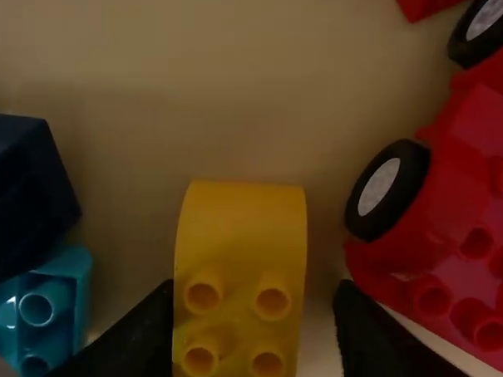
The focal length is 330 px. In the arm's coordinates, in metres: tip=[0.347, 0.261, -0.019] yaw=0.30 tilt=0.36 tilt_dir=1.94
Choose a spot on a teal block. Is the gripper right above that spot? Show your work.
Teal block: pixel (52, 303)
Spot straight below the gripper: (256, 298)
Offset right in the picture ≈ -0.051 m
Offset up in the picture ≈ 0.005 m
Picture right, in the arm's axes = (cos(yaw), sin(yaw)) = (cos(0.30), sin(0.30)) = (0.955, 0.296)
Picture up, in the arm's axes = (-sin(yaw), cos(yaw)) = (-0.296, 0.955)
Move = offset right · picture right + offset up · picture up = -0.051 · (0.955, 0.296) + 0.005 · (-0.296, 0.955) = (-0.050, -0.010) m
Target = tip + move = (0.347, 0.261) + (-0.050, -0.010) = (0.297, 0.251) m
Length of the move = √((-0.050)² + (-0.010)²) = 0.051 m
Lined up (within 0.02 m)? 0.051 ≥ 0.02, so no
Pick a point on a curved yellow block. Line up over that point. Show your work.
Curved yellow block: pixel (241, 237)
Spot straight below the gripper: (256, 298)
Offset right in the picture ≈ -0.003 m
Offset up in the picture ≈ 0.023 m
Picture right, in the arm's axes = (cos(yaw), sin(yaw)) = (cos(0.30), sin(0.30)) = (0.955, 0.296)
Picture up, in the arm's axes = (-sin(yaw), cos(yaw)) = (-0.296, 0.955)
Move = offset right · picture right + offset up · picture up = -0.003 · (0.955, 0.296) + 0.023 · (-0.296, 0.955) = (-0.010, 0.021) m
Target = tip + move = (0.347, 0.261) + (-0.010, 0.021) = (0.337, 0.282) m
Length of the move = √((-0.010)² + 0.021²) = 0.023 m
Lined up already (within 0.02 m)? 0.023 ≥ 0.02, so no
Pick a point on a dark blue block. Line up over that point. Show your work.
Dark blue block: pixel (19, 194)
Spot straight below the gripper: (256, 298)
Offset right in the picture ≈ -0.055 m
Offset up in the picture ≈ 0.034 m
Picture right, in the arm's axes = (cos(yaw), sin(yaw)) = (cos(0.30), sin(0.30)) = (0.955, 0.296)
Picture up, in the arm's axes = (-sin(yaw), cos(yaw)) = (-0.296, 0.955)
Move = offset right · picture right + offset up · picture up = -0.055 · (0.955, 0.296) + 0.034 · (-0.296, 0.955) = (-0.063, 0.016) m
Target = tip + move = (0.347, 0.261) + (-0.063, 0.016) = (0.284, 0.277) m
Length of the move = √((-0.063)² + 0.016²) = 0.065 m
Lined up already (within 0.02 m)? 0.065 ≥ 0.02, so no
